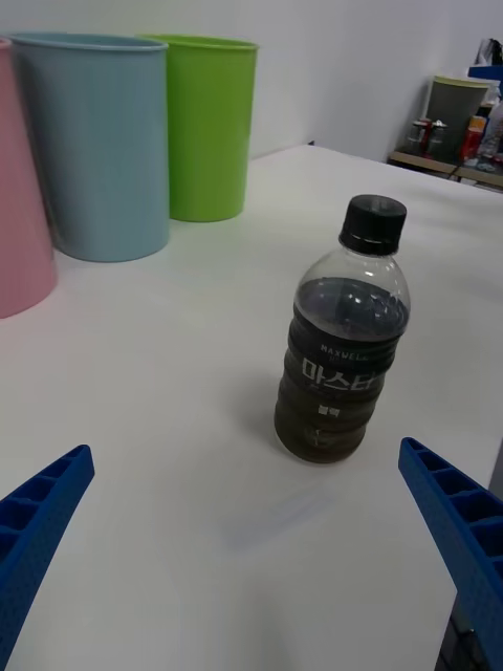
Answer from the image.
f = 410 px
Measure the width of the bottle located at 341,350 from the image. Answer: 63 millimetres.
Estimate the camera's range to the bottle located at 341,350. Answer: 231 millimetres.
